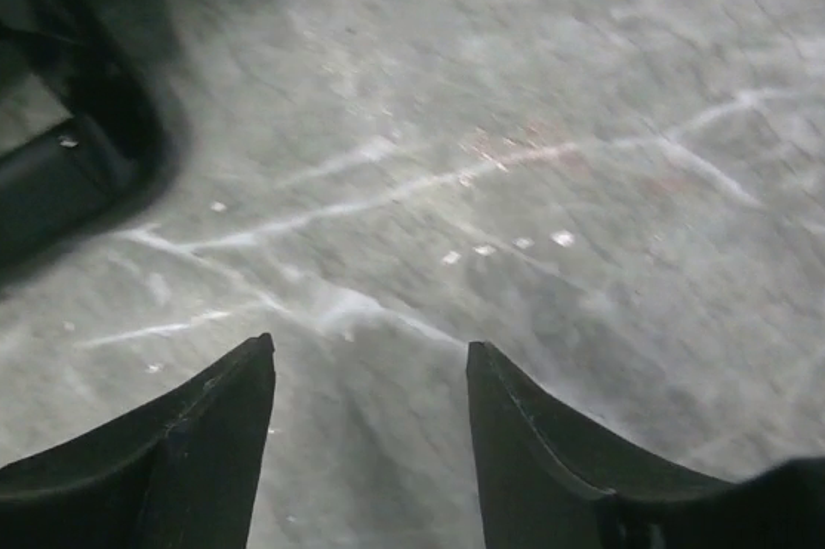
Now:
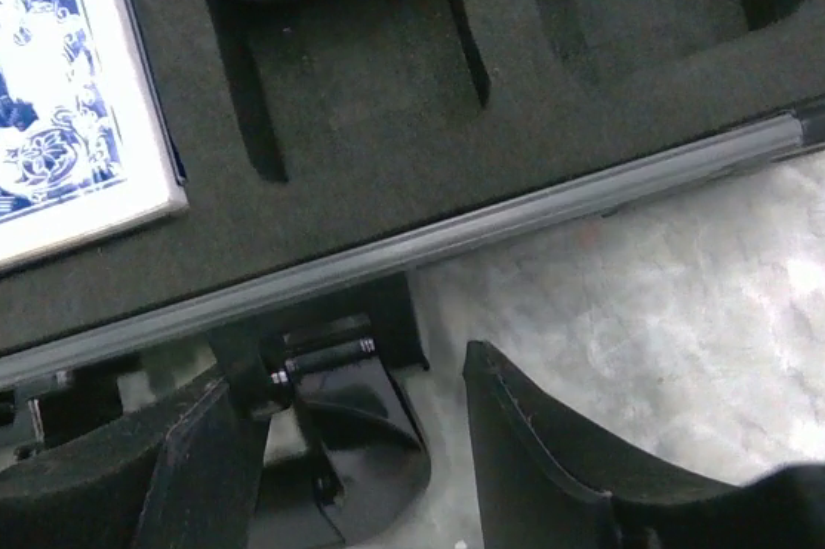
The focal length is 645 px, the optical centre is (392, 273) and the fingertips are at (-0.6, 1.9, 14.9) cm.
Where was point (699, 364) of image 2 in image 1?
[381, 12]
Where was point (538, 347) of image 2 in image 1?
[250, 26]
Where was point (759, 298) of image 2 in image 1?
out of view
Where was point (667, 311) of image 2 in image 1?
out of view
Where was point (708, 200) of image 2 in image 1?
out of view
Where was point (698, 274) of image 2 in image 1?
out of view
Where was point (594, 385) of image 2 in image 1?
[299, 48]
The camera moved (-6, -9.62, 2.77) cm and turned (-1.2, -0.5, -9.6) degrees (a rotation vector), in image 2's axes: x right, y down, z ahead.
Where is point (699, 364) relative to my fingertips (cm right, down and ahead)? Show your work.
Match in image 1: (381, 12)
Lens distortion: small
Without the rotation = (381, 12) rotated by (1.2, 0.5, 9.6) degrees = (432, -2)
Disparity in y = -2 - 364 = -366 px
Pixels from centre = -2 - 273 = -275 px
Depth = (focal length * move down - pixels from centre * move ahead) / disparity = (645 * (-9.62) - (-275) * 2.77) / (-366) = (-6204.9 - (-761.75)) / (-366) = -5443.15 / (-366) = 14.9 cm
Right of the camera = (x - centre x) * depth / focal length = (699 - 392) * 14.9 / 645 = 7.1 cm
Down from the camera = (y - centre y) * depth / focal length = (364 - 273) * 14.9 / 645 = 2.1 cm
Offset = (right, down, depth) - fingertips = (7.1, 2.1, 14.9) - (-0.6, 1.9, 14.9) = (7.7, 0.2, 0.0) cm
If I closed now, would that point be between the fingertips? no
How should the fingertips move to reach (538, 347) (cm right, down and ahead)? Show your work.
Match in image 1: (250, 26)
Lens distortion: small
Without the rotation = (250, 26) rotated by (1.2, 0.5, 9.6) degrees = (299, -9)
Disparity in y = -9 - 347 = -356 px
Pixels from centre = -9 - 273 = -282 px
Depth = (focal length * move down - pixels from centre * move ahead) / disparity = (645 * (-9.62) - (-282) * 2.77) / (-356) = (-6204.9 - (-781.14)) / (-356) = -5423.76 / (-356) = 15.2 cm
Right of the camera = (x - centre x) * depth / focal length = (538 - 392) * 15.2 / 645 = 3.4 cm
Down from the camera = (y - centre y) * depth / focal length = (347 - 273) * 15.2 / 645 = 1.7 cm
Offset = (right, down, depth) - fingertips = (3.4, 1.7, 15.2) - (-0.6, 1.9, 14.9) = (4.0, -0.2, 0.3) cm
If I closed now, would that point be between the fingertips? maybe
